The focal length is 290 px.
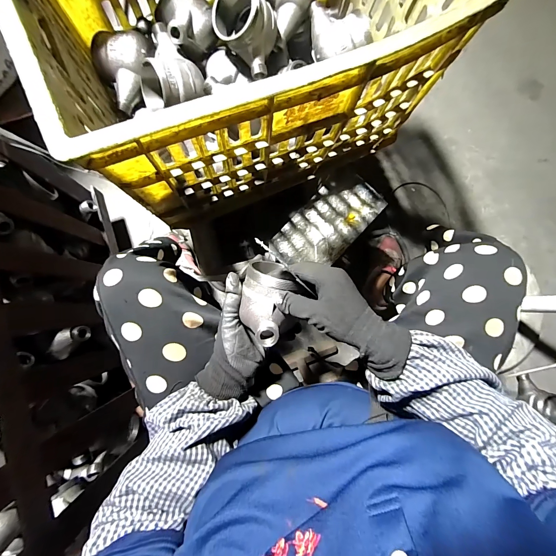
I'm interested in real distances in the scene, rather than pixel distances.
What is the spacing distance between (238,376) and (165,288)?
150 millimetres

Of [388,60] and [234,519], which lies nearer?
[234,519]

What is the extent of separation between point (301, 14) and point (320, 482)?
65.6 centimetres

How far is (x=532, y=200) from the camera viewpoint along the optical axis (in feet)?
3.13

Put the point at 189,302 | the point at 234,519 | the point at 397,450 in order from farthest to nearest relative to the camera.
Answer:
the point at 189,302 → the point at 397,450 → the point at 234,519

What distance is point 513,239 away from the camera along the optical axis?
35.84 inches

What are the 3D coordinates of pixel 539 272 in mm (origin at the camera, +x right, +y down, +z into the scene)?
(826, -18, 900)

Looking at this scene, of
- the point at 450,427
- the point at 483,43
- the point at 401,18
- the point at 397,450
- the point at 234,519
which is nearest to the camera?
the point at 234,519

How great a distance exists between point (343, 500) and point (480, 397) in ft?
0.60

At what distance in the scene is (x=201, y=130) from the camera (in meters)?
0.29

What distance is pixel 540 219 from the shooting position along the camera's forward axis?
942 mm

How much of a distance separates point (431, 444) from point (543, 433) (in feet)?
0.40

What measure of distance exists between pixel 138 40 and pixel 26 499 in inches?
24.85

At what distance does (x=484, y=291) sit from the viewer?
1.276 feet

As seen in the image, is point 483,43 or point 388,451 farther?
point 483,43

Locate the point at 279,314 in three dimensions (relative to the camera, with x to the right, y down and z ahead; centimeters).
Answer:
(0.2, 4.3, 33.7)

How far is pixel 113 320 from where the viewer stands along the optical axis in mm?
359

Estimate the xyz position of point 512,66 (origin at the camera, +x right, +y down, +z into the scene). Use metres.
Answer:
(0.785, -0.706, 0.955)

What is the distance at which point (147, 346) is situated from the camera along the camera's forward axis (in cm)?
35.9

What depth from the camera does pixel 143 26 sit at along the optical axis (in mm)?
471

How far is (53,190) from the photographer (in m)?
0.52

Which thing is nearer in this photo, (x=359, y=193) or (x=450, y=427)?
(x=450, y=427)

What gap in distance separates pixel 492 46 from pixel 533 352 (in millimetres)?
977
